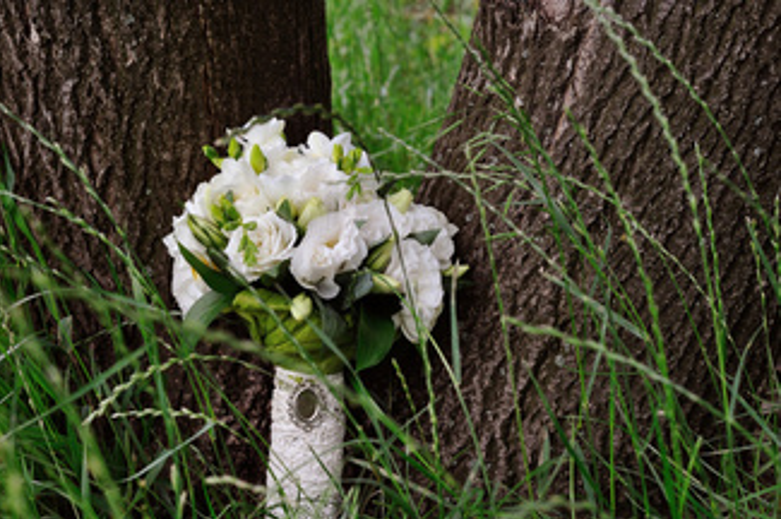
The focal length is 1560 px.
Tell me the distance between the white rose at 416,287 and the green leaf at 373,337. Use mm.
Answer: 50 mm.
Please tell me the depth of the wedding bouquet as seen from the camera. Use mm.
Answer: 1157 mm.
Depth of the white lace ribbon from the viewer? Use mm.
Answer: 1230 mm.
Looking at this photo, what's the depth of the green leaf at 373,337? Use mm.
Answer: 1171 mm.
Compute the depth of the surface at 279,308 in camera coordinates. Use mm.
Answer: 1171 mm.
